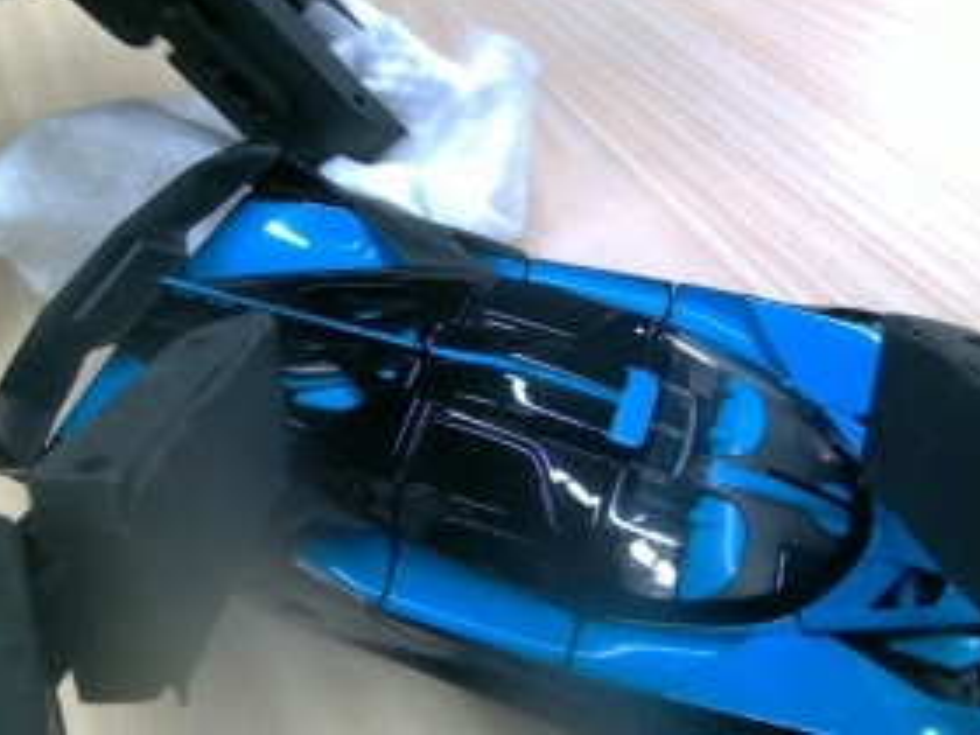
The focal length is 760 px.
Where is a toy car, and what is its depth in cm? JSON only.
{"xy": [575, 509], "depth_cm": 9.8}
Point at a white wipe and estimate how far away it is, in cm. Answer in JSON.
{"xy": [36, 204], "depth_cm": 14.9}
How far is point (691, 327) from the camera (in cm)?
11.6
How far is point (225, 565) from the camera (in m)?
0.071
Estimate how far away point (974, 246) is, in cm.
15.6
